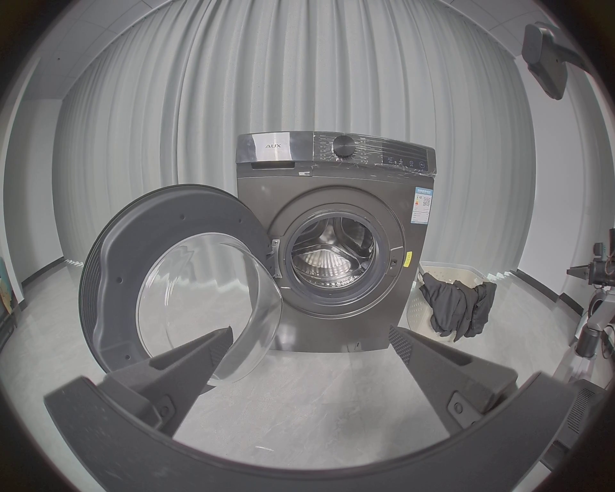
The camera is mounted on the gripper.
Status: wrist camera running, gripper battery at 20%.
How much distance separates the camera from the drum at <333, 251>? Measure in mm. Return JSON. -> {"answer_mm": 822}
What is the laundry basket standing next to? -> The laundry basket is standing next to the washing machine.
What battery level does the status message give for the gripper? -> The gripper battery is at 20%.
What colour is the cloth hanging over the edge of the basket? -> The cloth is black.
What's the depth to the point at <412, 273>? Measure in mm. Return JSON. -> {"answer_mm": 519}
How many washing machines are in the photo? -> One washing machine.
